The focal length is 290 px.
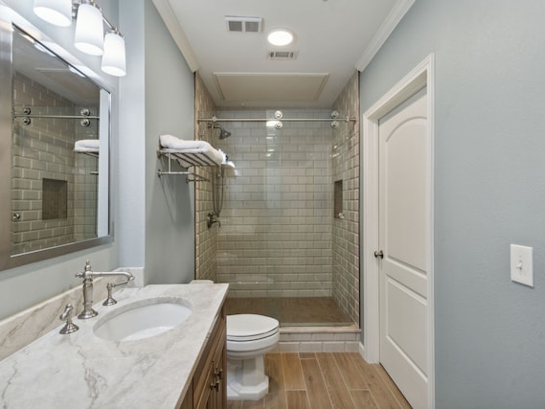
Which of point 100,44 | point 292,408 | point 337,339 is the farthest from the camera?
point 337,339

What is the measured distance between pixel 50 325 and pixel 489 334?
159 cm

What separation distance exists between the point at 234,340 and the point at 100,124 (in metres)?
1.48

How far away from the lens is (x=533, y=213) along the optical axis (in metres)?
0.90

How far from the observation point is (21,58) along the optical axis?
2.95ft

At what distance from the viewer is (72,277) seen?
1.14 metres

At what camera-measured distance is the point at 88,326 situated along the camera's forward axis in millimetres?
1006

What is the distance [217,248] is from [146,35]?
2244mm

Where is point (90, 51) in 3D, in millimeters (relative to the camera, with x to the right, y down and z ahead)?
(-706, -594, 1104)

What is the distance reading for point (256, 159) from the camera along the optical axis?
3324 mm

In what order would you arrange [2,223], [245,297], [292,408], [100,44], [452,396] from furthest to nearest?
[245,297] > [292,408] > [452,396] > [100,44] > [2,223]

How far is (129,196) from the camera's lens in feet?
4.98

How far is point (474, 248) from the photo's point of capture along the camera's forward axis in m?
1.16

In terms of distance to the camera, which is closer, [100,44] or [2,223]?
[2,223]

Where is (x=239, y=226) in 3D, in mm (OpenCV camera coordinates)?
(-369, 249, 3236)

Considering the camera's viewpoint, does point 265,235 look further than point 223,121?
Yes

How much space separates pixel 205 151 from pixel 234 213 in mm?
1617

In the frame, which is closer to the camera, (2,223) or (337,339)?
(2,223)

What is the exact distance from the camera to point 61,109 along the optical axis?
109 centimetres

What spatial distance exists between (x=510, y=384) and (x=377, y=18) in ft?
6.65

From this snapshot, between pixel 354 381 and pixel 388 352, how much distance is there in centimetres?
34

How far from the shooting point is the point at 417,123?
5.77 ft

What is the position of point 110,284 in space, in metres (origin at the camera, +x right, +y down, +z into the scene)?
(-0.69, 0.34, 1.21)
